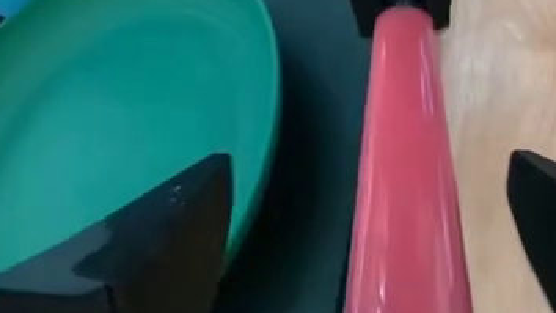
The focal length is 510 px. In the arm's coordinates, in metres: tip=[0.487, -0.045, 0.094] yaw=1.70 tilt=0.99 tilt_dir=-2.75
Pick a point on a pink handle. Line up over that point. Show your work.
Pink handle: pixel (402, 195)
Spot straight below the gripper: (451, 283)
Gap right in the image ≈ 0.012 m (measured parallel to the ground, though from here the point appears left of the landing spot)
Gap up in the image ≈ -0.016 m (measured parallel to the ground, though from here the point appears above the landing spot)
Image right, in the arm's axes = (cos(yaw), sin(yaw)) = (cos(1.70), sin(1.70)) = (-0.129, 0.992)
Image up, in the arm's axes = (-sin(yaw), cos(yaw)) = (-0.992, -0.129)
Move = gap right × image right + gap up × image up = 0.012 × (-0.129, 0.992) + (-0.016) × (-0.992, -0.129) = (0.014, 0.014) m
Target = tip + move = (0.487, -0.045) + (0.014, 0.014) = (0.501, -0.031) m
Distance to move = √(0.014² + 0.014²) = 0.01980 m
Already lined up (within 0.02 m)? 0.01980 < 0.02, so yes
